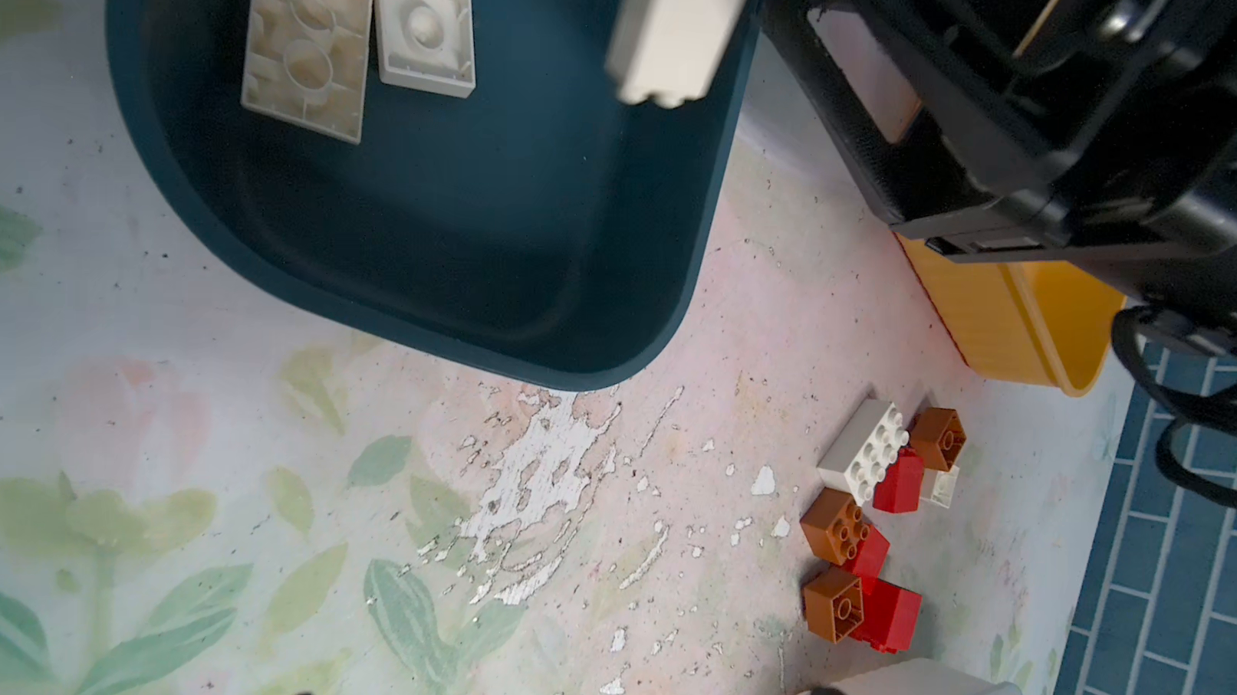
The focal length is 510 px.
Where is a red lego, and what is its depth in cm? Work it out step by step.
Pixel: (895, 499)
Opposite edges: (893, 512), (906, 448)
Apparent size = √((906 − 893)² + (512 − 448)²) = 65 px
Real size ≈ 4.3 cm
Distance from the camera = focal length × real size / apparent size = 510 × 4.3 / 65 = 33.7 cm
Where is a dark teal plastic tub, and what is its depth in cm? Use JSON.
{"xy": [501, 237], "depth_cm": 20.8}
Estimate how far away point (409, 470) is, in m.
0.20
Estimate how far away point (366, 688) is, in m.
0.21
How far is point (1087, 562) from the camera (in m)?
0.66
